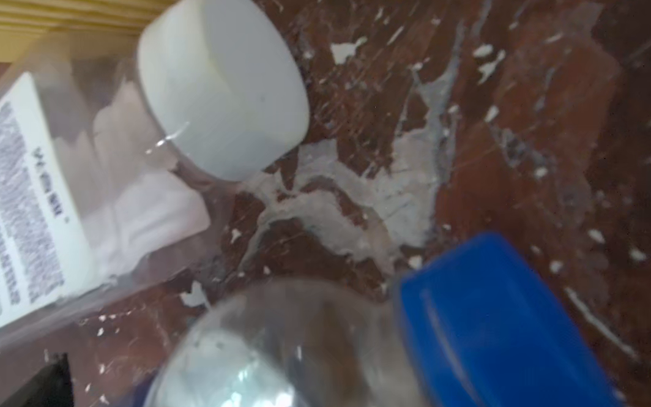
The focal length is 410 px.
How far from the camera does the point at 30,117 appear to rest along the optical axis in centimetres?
9.3

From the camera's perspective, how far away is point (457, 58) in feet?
0.314

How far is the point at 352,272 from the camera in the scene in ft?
0.379

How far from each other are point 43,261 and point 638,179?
0.449ft

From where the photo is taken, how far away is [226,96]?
7.5 cm

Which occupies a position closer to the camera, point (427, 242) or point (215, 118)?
point (215, 118)

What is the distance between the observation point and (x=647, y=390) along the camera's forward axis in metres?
0.097

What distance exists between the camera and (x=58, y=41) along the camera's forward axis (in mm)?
91

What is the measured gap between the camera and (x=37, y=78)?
8.8cm

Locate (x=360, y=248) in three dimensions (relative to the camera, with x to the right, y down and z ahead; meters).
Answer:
(0.008, 0.010, 0.114)

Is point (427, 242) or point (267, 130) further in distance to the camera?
point (427, 242)

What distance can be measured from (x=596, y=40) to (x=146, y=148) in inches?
3.65

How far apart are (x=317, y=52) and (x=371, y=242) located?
4.9 centimetres

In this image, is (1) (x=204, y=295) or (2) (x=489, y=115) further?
(1) (x=204, y=295)

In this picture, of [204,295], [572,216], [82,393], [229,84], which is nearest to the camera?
[229,84]

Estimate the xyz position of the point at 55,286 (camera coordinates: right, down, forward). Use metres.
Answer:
(-0.071, 0.020, 0.102)

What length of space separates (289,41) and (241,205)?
48 millimetres

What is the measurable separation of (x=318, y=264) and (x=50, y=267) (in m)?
0.072

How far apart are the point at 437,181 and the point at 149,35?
7.2cm

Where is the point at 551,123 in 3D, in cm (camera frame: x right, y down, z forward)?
(4.6, -1.6, 9.3)

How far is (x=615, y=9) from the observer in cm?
8.5

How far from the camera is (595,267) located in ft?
0.314

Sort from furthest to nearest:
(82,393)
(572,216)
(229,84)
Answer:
1. (82,393)
2. (572,216)
3. (229,84)
